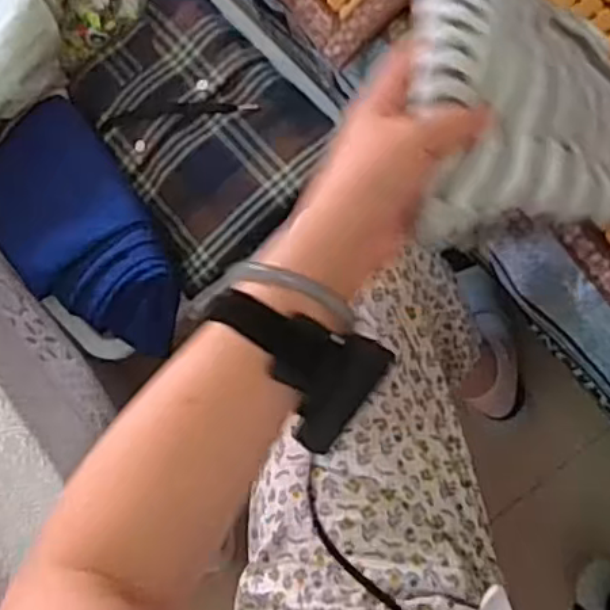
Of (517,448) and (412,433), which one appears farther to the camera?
(517,448)

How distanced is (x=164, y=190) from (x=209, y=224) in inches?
2.32

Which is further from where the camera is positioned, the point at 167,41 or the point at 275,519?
the point at 167,41

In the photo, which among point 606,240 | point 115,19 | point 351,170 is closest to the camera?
point 351,170

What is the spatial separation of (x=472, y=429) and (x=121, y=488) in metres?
0.708

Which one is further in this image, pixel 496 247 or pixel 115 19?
pixel 115 19

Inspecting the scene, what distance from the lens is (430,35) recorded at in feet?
1.439

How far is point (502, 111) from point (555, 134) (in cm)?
3.5

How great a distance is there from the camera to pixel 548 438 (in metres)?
1.007

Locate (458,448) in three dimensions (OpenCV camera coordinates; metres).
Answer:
(0.114, 0.106, 0.583)

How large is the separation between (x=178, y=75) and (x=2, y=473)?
41.8 centimetres

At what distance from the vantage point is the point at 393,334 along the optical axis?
1.881ft

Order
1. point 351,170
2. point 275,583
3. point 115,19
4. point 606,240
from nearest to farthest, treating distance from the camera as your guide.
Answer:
point 351,170 → point 275,583 → point 606,240 → point 115,19

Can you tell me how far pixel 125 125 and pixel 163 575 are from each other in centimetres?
54.7

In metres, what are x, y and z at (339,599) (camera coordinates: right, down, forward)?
(0.023, 0.192, 0.513)

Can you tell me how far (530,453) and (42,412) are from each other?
62.2 cm

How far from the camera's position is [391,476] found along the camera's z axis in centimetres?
53.9

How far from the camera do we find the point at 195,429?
0.371 metres

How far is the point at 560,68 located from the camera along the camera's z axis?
452mm

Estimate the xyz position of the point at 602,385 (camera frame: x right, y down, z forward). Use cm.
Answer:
(28.7, 7.8, 76.1)

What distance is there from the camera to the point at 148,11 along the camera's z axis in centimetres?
84.6

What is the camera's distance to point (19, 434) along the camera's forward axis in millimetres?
620

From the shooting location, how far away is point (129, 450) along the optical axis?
36.8 cm
